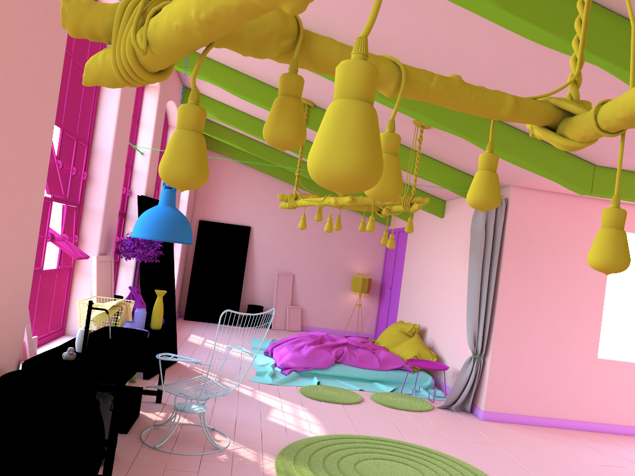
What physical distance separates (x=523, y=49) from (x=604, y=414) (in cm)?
526

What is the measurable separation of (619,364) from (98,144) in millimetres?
6664

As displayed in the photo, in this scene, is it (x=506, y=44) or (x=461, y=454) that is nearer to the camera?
(x=506, y=44)

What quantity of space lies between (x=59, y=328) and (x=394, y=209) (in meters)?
3.70

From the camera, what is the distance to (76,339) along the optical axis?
160 inches

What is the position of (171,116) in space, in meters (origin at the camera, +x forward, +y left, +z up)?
(8.72, 2.31, 2.02)

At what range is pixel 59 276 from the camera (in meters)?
4.81

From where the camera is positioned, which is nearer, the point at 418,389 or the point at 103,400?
the point at 103,400

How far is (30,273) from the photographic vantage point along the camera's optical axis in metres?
3.57

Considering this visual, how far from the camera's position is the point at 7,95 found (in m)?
2.95

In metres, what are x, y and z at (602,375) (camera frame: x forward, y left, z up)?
(6.98, -3.62, -1.67)

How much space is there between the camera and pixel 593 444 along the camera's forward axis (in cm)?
635

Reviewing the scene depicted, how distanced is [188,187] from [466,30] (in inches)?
129

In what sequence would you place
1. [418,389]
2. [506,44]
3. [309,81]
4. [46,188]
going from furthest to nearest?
1. [418,389]
2. [309,81]
3. [46,188]
4. [506,44]

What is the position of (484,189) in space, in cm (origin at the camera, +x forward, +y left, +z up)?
(162, -49, 16)

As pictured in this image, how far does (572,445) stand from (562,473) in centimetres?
113

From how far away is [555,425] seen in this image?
6.89 meters

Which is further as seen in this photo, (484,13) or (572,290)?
(572,290)

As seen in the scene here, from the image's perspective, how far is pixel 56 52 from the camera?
11.6ft

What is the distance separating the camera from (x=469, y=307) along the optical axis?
6.93 m

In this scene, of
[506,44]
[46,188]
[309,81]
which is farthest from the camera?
[309,81]

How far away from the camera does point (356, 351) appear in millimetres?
8322

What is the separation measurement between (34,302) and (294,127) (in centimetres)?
383
